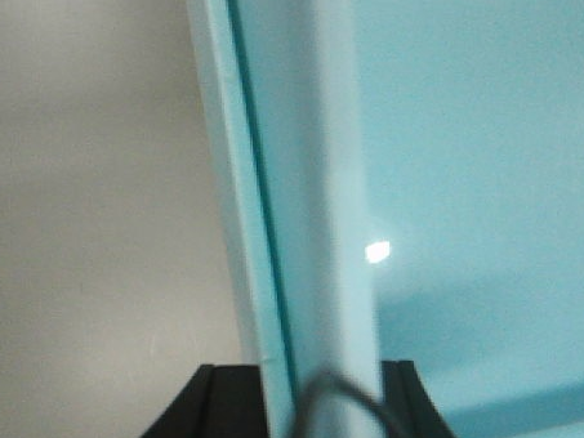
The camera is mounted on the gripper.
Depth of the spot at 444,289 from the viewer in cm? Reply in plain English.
20.0 centimetres.
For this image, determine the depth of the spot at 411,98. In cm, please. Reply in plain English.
19.2 centimetres, roughly.
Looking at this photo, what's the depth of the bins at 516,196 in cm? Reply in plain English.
I'd say 19.6 centimetres.
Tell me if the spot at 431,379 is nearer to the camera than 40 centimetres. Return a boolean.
true
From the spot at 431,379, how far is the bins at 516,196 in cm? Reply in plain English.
About 6.6 centimetres apart.
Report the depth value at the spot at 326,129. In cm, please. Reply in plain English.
6.8 centimetres, roughly.
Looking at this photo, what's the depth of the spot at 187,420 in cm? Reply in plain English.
Depth: 8.8 centimetres.
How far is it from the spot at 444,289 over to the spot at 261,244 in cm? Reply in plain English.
Best guess: 11.4 centimetres.
